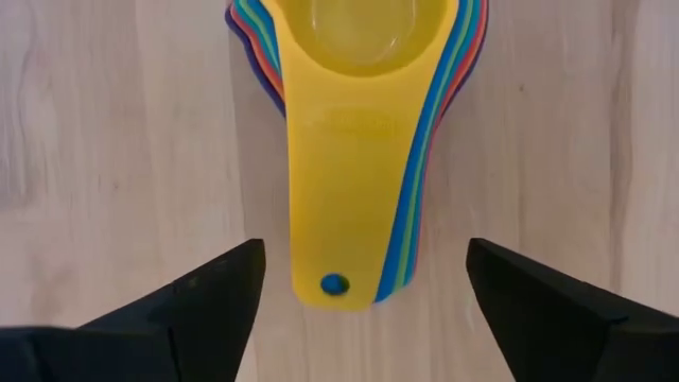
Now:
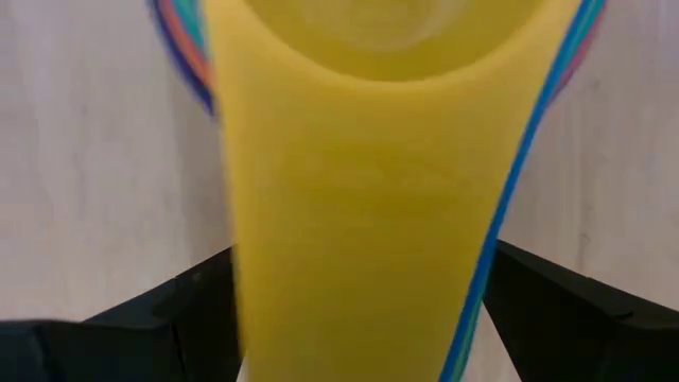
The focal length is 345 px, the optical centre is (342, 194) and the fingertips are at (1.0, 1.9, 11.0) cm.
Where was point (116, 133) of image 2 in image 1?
[197, 128]
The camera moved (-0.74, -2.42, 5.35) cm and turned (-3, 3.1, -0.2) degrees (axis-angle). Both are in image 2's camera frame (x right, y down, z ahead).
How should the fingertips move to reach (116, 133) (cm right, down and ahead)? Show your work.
Match in image 1: (197, 128)
Lens distortion: small
Without the rotation = (197, 128) rotated by (3, -3.1, 0.2) degrees = (173, 107)
Disparity in x = 173 − 116 = 57 px
Pixels from centre = 173 − 342 = -169 px
Depth = (focal length × move right − pixels from centre × move ahead) ÷ disparity = (345 × (-0.74) − (-169) × 5.35) ÷ 57 = (-255.3 − (-904.15)) ÷ 57 = 648.85 ÷ 57 = 11.4 cm
Right of the camera = (x − centre x) × depth ÷ focal length = (116 − 342) × 11.4 ÷ 345 = -7.5 cm
Down from the camera = (y − centre y) × depth ÷ focal length = (133 − 194) × 11.4 ÷ 345 = -2.0 cm
Offset = (right, down, depth) − fingertips = (-7.5, -2.0, 11.4) − (1.0, 1.9, 11.0) = (-8.5, -3.9, 0.4) cm
Between the fingers? no
